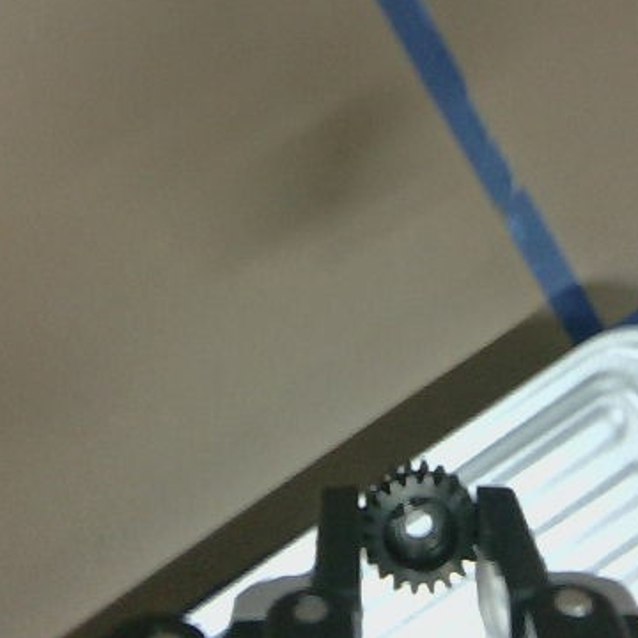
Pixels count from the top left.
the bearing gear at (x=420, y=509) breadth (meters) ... 0.02
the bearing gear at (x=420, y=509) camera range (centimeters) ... 14
